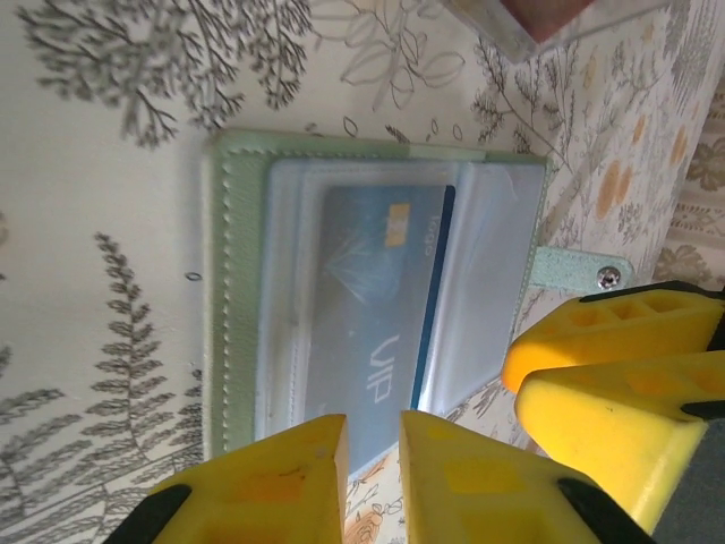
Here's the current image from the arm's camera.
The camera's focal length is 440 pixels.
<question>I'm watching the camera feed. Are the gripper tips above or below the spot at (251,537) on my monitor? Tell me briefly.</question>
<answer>In the image, the gripper tips are above the spot at (251,537).</answer>
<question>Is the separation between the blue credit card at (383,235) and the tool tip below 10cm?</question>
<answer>yes</answer>
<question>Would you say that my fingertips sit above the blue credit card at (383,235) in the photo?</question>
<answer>No.</answer>
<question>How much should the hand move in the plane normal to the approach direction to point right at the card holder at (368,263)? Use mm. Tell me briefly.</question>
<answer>Move 1mm to the left and 26mm up.</answer>
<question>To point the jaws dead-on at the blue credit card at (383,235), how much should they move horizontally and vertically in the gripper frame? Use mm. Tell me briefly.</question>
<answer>The gripper should go 2mm to the right and 32mm up.</answer>
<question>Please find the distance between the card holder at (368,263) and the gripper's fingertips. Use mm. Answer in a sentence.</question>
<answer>The Euclidean distance from the gripper fingertips to the card holder at (368,263) is 40mm.</answer>
